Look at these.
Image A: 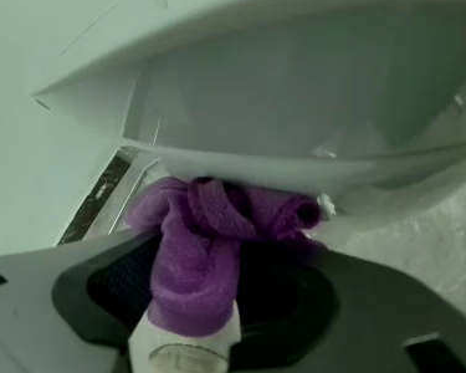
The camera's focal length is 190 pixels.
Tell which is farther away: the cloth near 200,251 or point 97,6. Point 97,6.
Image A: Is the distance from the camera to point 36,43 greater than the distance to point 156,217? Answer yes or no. Yes
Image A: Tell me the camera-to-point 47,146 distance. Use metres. Close to 0.452 m.
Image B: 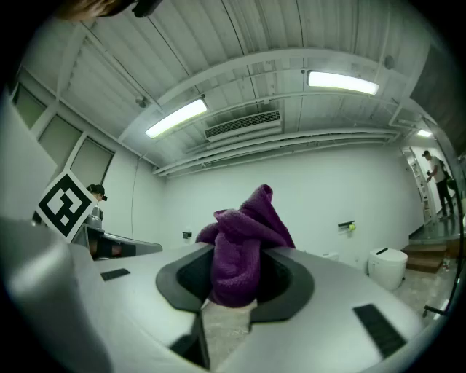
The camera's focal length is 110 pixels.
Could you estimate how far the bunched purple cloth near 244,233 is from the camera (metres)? Looks like 0.095 m.
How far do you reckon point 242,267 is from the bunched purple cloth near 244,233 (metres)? About 0.029 m apart.
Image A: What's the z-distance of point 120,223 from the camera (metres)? Estimated at 0.644 m.
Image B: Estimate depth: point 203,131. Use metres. Somewhere near 1.994 m.
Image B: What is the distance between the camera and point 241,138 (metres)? Roughly 1.842 m.
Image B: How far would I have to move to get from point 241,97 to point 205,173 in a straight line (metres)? roughly 1.765 m
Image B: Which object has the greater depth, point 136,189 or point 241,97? Point 136,189 is deeper.
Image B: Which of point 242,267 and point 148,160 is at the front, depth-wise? Point 242,267 is the nearer one.
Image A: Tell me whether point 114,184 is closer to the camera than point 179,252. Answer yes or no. No
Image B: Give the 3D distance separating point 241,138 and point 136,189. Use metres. The distance is about 2.644 m.
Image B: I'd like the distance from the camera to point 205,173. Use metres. I'd estimate 2.573 m.
